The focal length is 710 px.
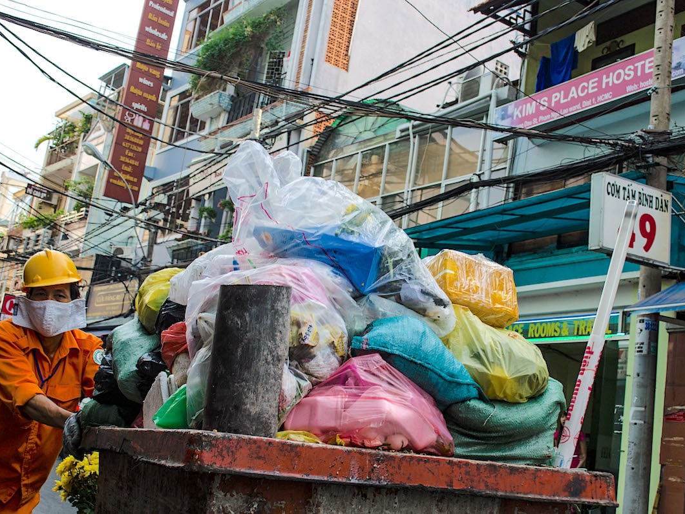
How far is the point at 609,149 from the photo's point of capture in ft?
34.9

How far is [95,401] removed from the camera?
2.76 m

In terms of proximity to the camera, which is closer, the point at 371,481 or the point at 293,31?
the point at 371,481

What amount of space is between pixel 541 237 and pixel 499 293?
9015 millimetres

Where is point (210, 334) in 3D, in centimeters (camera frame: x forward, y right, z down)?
(220, -41, 24)

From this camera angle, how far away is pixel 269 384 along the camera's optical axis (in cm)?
179

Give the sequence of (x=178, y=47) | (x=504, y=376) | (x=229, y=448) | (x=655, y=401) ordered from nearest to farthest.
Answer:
(x=229, y=448), (x=504, y=376), (x=655, y=401), (x=178, y=47)

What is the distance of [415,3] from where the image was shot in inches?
838

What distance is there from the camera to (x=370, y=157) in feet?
53.4

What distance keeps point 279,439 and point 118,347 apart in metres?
1.58

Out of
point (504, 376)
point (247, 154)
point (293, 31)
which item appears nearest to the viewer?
point (504, 376)

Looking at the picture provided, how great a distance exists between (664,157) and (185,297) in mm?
6492

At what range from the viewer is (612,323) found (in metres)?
9.95

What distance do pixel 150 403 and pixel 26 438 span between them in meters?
1.16

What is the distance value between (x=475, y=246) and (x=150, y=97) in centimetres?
1597

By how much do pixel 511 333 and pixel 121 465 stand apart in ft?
5.53

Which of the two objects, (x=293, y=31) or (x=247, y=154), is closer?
(x=247, y=154)

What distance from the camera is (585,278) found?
34.3ft

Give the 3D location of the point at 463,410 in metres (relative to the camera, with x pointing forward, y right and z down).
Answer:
(2.35, 0.40, 0.51)

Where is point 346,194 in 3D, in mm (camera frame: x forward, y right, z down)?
(2996, 15, -265)

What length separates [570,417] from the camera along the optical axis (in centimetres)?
261

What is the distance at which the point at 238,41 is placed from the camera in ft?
72.8

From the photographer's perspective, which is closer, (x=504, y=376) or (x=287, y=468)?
(x=287, y=468)
